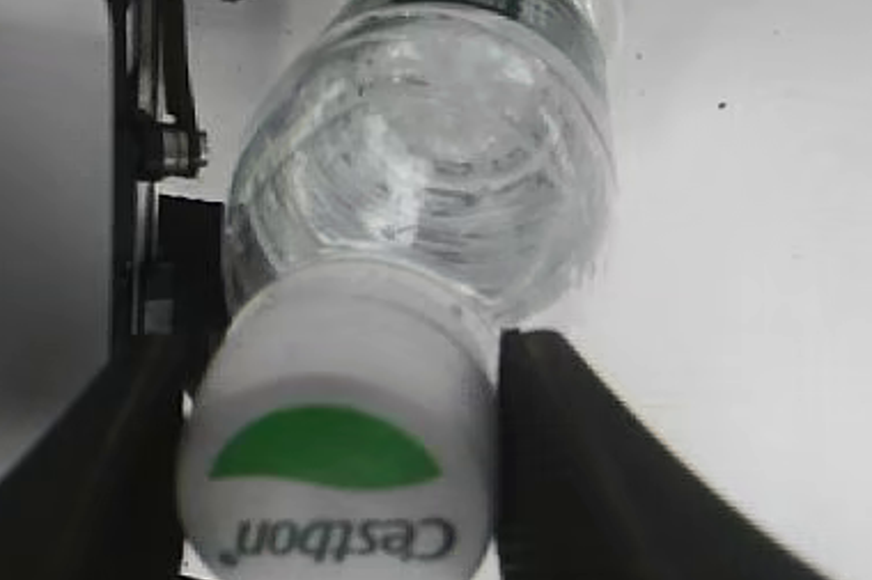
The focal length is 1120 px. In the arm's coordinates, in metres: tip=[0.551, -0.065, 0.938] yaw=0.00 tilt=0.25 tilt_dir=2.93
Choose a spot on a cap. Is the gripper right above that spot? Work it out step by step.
Cap: pixel (336, 468)
Going straight down, the gripper lands at: (346, 418)
Error right in the picture ≈ 0.003 m
Error up in the picture ≈ 0.005 m, after correcting for the viewing angle (in raw pixels, the point is below the landing spot)
Picture right, in the arm's axes = (cos(yaw), sin(yaw)) = (cos(0.00), sin(0.00)) = (1.000, 0.000)
Picture up, in the arm's axes = (-sin(yaw), cos(yaw)) = (0.000, 1.000)
Move = error right · picture right + error up · picture up = 0.003 · (1.000, 0.000) + 0.005 · (0.000, 1.000) = (0.003, 0.005) m
Target = tip + move = (0.551, -0.065) + (0.003, 0.005) = (0.554, -0.060) m
Length of the move = √(0.003² + 0.005²) = 0.006 m
Lined up (within 0.02 m)? 0.006 < 0.02, so yes
